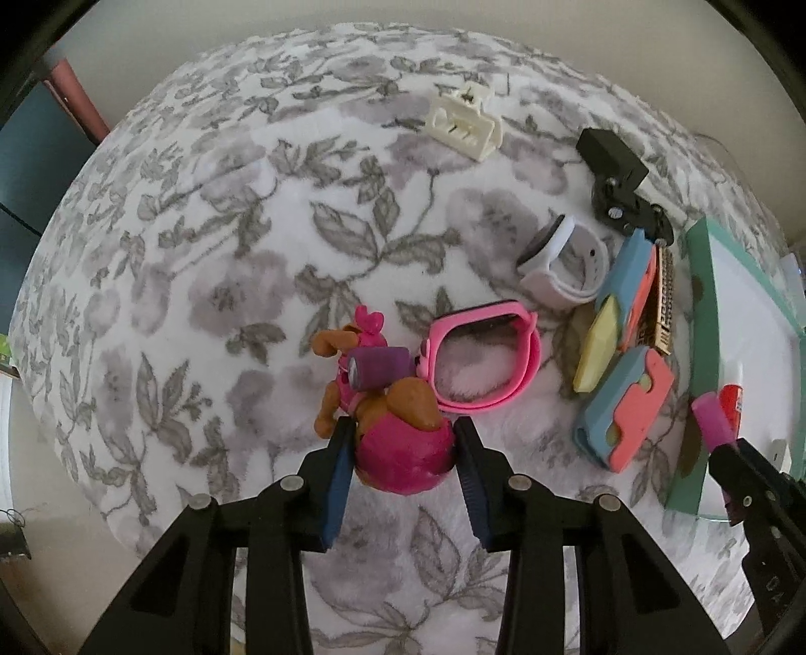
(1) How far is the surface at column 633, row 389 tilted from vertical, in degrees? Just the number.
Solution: 73
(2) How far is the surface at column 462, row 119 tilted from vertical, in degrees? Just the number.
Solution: 11
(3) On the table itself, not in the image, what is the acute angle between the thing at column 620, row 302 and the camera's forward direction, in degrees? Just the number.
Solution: 42
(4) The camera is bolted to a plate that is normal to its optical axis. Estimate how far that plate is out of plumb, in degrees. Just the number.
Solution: 73
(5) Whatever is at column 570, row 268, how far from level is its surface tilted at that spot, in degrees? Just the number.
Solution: 1
